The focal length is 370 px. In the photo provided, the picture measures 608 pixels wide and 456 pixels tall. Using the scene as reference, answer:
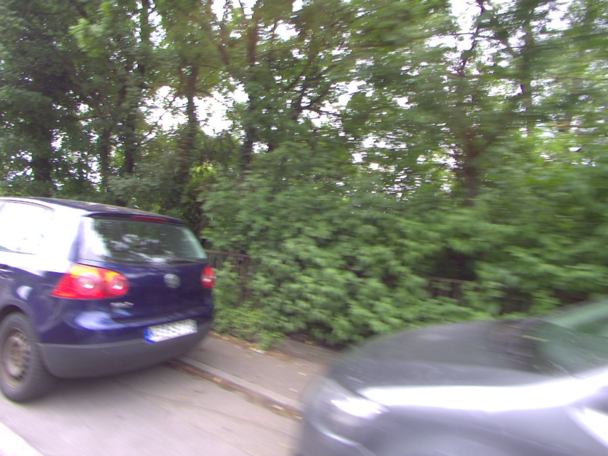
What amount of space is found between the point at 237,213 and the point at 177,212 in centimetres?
208

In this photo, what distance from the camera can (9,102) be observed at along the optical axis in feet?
19.0

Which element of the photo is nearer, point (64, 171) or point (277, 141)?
point (277, 141)

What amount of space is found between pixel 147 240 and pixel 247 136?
2.50 metres

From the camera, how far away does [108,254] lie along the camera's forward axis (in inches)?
123

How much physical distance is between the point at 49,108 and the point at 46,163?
112cm

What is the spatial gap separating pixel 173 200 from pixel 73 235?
4099 millimetres

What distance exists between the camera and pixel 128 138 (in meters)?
7.57

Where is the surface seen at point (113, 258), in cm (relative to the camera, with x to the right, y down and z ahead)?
(-153, 23, 291)

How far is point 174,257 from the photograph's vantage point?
351cm

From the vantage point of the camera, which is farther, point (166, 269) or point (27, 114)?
point (27, 114)

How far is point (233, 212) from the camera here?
559 centimetres

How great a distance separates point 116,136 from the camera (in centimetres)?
710

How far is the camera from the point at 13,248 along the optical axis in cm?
310

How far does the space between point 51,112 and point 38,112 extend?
1.15ft

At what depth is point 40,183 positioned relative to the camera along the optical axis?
724 centimetres

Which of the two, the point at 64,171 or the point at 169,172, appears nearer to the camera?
the point at 169,172

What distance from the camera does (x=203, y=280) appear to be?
3.51 meters

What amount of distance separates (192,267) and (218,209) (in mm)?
1850

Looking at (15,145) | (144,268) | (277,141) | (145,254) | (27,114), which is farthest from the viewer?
(27,114)

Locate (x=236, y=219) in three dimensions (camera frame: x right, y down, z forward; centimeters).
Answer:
(-92, -11, 497)

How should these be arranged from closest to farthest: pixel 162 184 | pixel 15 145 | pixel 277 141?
pixel 277 141 → pixel 162 184 → pixel 15 145

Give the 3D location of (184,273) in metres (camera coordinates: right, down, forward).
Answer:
(-1.06, 0.38, 3.21)
